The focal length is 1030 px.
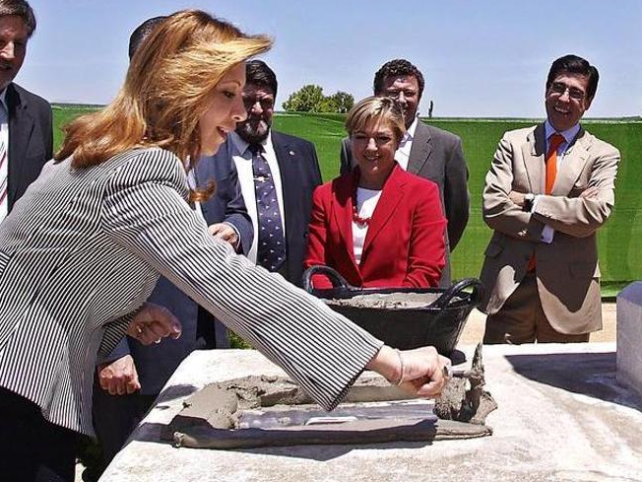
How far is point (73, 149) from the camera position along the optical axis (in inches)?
83.2

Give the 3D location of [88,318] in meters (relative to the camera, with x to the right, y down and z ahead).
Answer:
(-0.47, 0.16, 2.17)

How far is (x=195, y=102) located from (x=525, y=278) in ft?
9.14

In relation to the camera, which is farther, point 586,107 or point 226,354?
point 586,107

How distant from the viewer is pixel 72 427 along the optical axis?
2207mm

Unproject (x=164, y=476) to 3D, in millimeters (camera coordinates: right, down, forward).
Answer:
(-310, 471, 2100)

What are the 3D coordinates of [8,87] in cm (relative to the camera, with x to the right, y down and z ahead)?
(-102, -50, 348)

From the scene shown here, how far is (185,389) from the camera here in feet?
9.32

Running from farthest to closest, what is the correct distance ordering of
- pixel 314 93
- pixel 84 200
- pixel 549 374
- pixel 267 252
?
pixel 314 93, pixel 267 252, pixel 549 374, pixel 84 200

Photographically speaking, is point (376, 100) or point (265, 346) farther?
point (376, 100)

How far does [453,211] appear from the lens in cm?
500

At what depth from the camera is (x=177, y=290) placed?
347 cm

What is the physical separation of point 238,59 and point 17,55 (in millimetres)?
1522

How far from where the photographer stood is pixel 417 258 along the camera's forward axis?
3.82 metres

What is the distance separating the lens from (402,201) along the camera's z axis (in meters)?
3.87

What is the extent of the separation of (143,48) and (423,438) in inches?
40.3

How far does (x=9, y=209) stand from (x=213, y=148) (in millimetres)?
1372

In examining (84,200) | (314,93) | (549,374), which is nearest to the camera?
(84,200)

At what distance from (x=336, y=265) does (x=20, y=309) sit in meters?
1.91

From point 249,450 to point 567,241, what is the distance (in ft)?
8.62

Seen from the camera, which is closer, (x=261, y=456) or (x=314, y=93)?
(x=261, y=456)

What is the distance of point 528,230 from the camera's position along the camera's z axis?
447cm

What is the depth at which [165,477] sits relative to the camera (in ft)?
6.87
